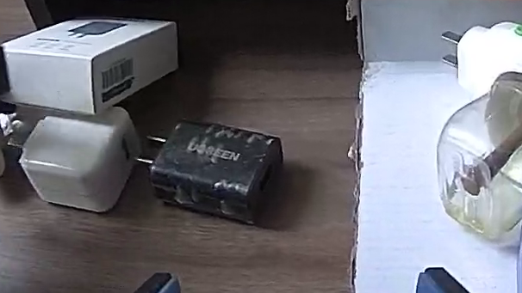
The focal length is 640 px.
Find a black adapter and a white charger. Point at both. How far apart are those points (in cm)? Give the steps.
Black adapter: pixel (215, 173), depth: about 24.5 cm
White charger: pixel (78, 167), depth: about 24.8 cm
Offset in the image plane: about 5.6 cm
Depth offset = 24.8 - 24.5 = 0.3 cm
Distance = sqrt(offset in the image plane^2 + depth offset^2) = sqrt(5.6^2 + 0.3^2) = 5.6 cm
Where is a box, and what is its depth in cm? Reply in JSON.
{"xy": [382, 217], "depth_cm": 24.4}
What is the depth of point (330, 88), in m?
0.300
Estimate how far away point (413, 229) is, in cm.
23.9
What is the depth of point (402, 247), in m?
0.234
